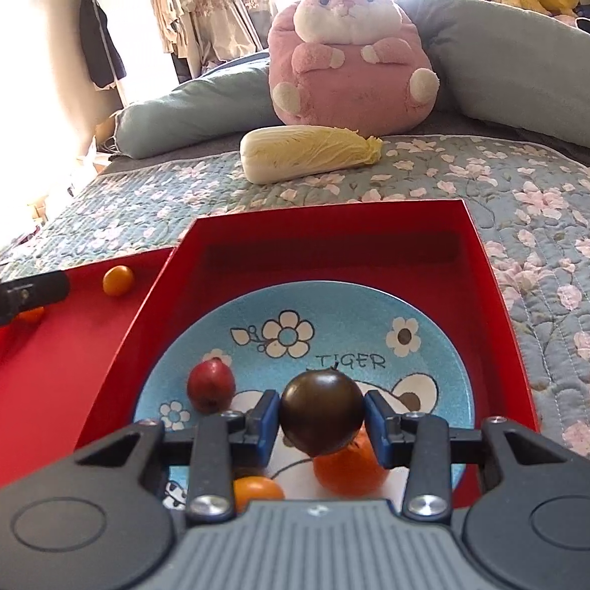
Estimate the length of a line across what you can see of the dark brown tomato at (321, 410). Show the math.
True size ~ 3.1 cm
Edges: (318, 369), (325, 455)
Apparent size = sqrt((325 - 318)**2 + (455 - 369)**2) = 86 px
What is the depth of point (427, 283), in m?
0.297
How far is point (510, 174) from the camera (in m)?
0.419
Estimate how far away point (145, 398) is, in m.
0.220
